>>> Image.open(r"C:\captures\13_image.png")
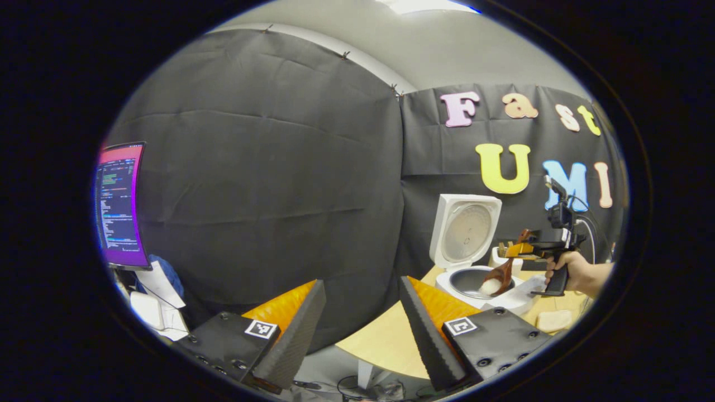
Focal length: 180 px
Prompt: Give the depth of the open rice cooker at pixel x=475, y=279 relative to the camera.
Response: 18.9 in.

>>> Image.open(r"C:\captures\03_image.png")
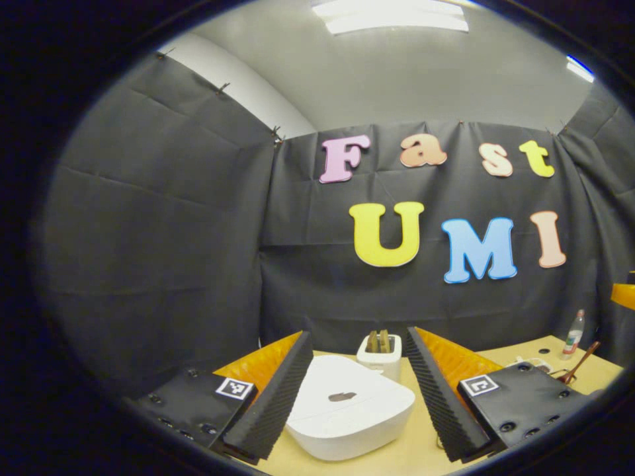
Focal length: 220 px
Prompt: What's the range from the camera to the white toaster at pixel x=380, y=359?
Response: The depth is 20.1 in.

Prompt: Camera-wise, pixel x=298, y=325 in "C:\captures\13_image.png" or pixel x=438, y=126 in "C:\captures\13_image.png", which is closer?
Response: pixel x=298, y=325 in "C:\captures\13_image.png"

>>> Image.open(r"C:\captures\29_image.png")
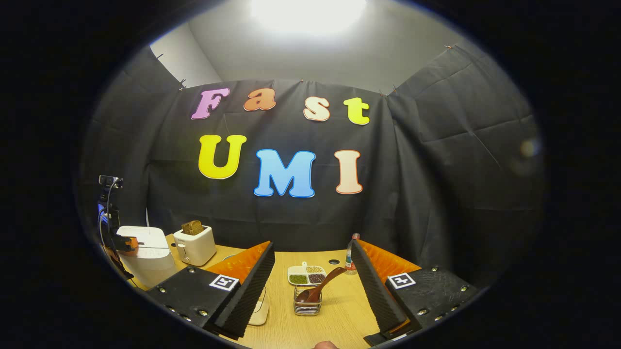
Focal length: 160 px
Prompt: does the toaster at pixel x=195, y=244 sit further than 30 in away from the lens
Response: No

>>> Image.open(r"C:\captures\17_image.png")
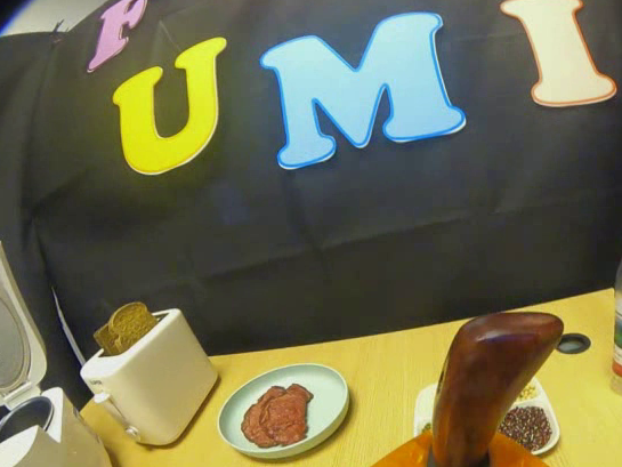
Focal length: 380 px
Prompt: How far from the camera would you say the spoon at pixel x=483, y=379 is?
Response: Close to 2.8 in.

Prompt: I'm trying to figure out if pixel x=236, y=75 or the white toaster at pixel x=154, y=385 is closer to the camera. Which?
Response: the white toaster at pixel x=154, y=385

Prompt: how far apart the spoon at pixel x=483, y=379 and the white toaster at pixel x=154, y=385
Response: Estimated: 21.3 in.

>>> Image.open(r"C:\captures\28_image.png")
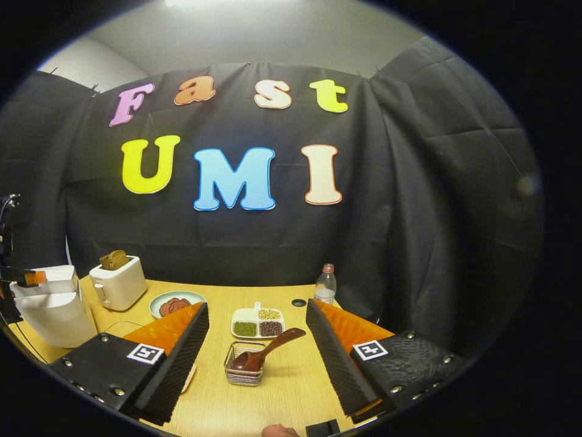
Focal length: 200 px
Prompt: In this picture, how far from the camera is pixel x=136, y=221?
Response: Close to 27.4 in.

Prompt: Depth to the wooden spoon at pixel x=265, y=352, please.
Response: I'd estimate 11.0 in.

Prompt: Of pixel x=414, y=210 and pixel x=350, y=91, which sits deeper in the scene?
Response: Probably pixel x=350, y=91.

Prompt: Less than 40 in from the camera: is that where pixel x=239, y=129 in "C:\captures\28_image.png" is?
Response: Yes

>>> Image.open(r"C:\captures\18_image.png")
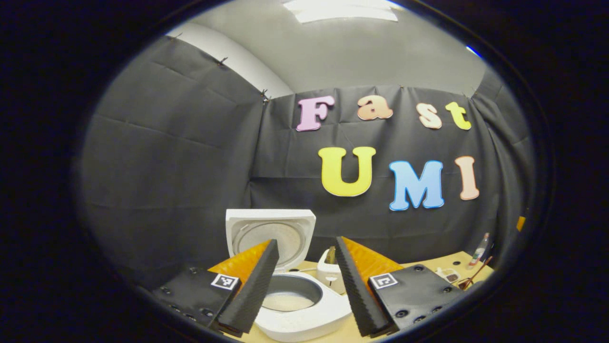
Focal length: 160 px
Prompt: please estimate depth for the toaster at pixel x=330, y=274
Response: Its depth is about 17.8 in.

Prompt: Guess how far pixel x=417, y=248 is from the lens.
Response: The camera is 24.0 in from pixel x=417, y=248.

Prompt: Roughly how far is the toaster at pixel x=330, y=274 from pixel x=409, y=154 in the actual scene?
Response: They're about 33.0 in apart.

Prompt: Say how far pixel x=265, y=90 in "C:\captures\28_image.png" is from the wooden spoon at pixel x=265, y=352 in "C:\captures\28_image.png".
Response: I'd say 45.9 in.

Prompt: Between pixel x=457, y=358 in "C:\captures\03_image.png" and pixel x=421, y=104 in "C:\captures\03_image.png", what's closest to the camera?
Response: pixel x=457, y=358 in "C:\captures\03_image.png"

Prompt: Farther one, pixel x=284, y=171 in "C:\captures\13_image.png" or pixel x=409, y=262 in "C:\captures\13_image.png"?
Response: Pixel x=409, y=262 in "C:\captures\13_image.png", it's more distant.

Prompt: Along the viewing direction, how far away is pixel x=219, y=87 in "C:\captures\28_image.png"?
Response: Depth: 29.6 in.

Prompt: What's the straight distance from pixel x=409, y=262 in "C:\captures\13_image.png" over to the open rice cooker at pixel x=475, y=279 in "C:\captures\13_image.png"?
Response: Best guess: 26.8 in.

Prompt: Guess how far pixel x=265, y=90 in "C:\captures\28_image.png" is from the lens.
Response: Around 31.6 in.

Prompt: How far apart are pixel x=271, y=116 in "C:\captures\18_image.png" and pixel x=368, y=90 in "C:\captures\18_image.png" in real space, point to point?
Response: They're about 34.7 in apart.

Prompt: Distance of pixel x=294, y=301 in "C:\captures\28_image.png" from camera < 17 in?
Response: No

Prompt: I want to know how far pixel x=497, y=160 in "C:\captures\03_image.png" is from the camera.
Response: Looks like 28.4 in.

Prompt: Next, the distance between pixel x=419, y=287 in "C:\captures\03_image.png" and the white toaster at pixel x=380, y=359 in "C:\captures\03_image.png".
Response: Straight line: 17.5 in.

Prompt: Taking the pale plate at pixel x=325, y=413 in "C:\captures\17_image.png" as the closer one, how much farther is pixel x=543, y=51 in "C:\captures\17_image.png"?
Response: Looks like 2.6 in.

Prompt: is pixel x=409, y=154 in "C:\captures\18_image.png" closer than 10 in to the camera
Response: No

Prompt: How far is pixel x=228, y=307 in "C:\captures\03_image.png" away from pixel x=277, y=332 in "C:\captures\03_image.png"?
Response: I'd say 12.4 in.

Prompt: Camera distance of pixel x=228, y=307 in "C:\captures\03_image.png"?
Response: Maybe 37.5 in.

